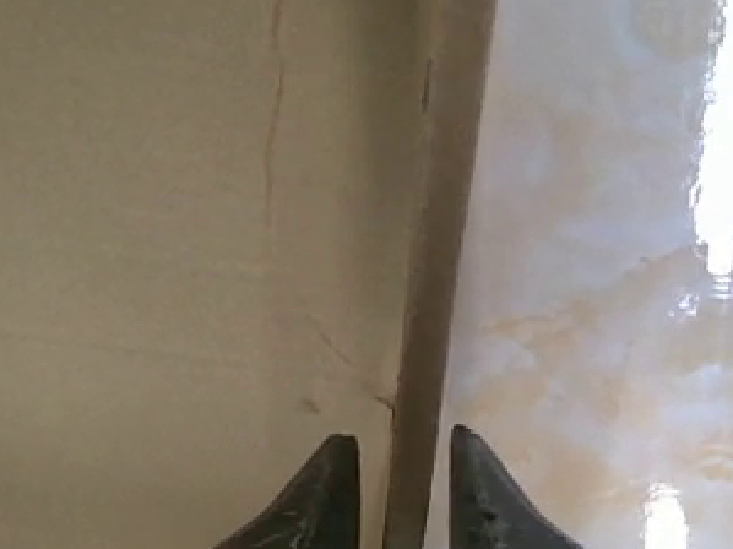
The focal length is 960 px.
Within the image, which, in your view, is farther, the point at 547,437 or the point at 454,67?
the point at 547,437

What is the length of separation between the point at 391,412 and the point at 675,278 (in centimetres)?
6.0

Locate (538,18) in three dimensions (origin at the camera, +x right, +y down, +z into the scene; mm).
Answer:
(26, -39, 147)

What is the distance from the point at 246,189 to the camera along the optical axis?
17.0 centimetres

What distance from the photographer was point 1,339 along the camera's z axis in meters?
0.19

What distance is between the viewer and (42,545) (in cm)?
21.7

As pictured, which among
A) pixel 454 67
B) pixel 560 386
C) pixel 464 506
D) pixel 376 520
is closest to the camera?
pixel 464 506

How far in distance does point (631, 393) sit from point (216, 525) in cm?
9.3

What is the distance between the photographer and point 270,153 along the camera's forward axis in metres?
0.17

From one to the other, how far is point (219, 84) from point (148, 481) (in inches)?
3.51

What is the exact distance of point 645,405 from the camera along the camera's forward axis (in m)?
0.18

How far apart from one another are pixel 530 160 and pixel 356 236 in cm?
3.4

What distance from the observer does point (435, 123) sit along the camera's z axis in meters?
0.16

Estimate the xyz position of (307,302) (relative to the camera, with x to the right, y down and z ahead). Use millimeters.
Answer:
(-11, 5, 179)

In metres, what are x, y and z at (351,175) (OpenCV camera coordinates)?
(-0.002, -0.017, 0.166)

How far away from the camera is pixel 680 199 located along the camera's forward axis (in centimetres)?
15.8

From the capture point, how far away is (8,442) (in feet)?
0.67

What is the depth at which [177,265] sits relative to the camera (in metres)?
0.18

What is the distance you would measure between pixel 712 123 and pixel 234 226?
8.3cm

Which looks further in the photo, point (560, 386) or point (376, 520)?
point (376, 520)

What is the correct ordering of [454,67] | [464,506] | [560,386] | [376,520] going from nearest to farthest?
[464,506]
[454,67]
[560,386]
[376,520]
